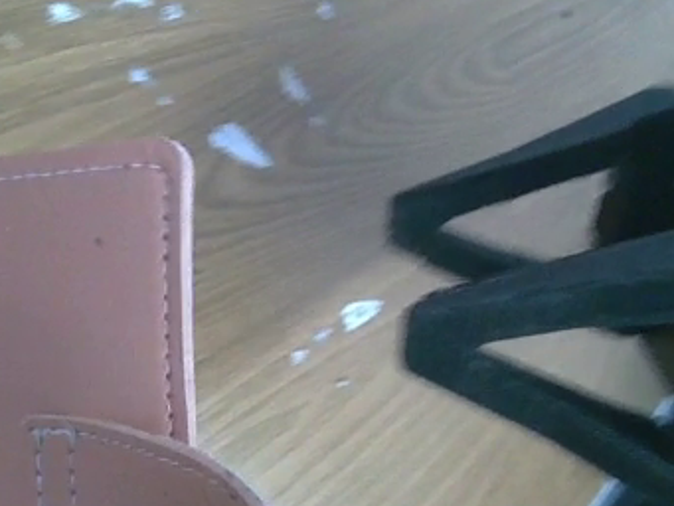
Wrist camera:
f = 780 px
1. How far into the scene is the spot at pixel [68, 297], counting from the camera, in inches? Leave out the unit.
4.6
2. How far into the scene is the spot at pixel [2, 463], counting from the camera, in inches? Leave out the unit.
4.6
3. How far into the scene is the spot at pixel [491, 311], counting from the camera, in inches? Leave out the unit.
5.8
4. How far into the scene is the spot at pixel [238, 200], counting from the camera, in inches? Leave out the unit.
9.5
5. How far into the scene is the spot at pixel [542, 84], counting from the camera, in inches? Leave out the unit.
14.9
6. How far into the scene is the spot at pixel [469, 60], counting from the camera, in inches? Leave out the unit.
13.4
